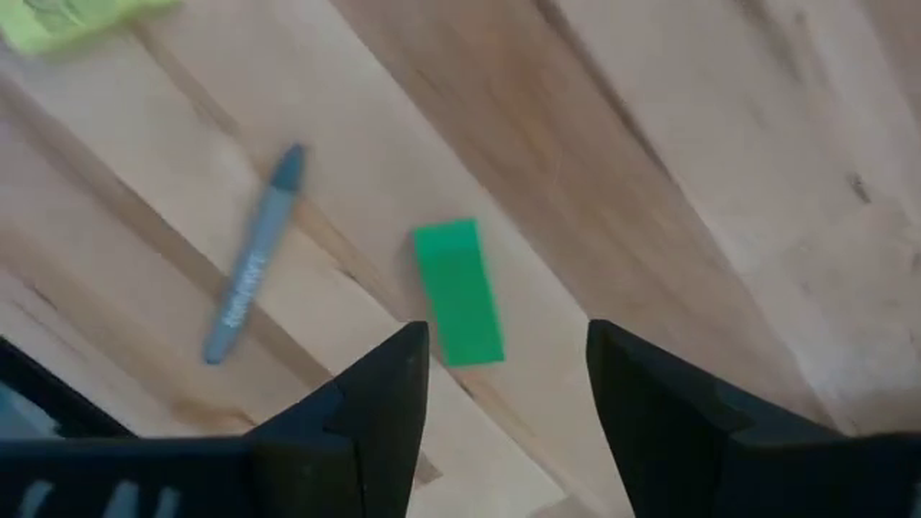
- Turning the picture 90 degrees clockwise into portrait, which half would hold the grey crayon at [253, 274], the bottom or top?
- Top.
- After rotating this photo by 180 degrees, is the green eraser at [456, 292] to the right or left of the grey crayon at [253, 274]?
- Left.
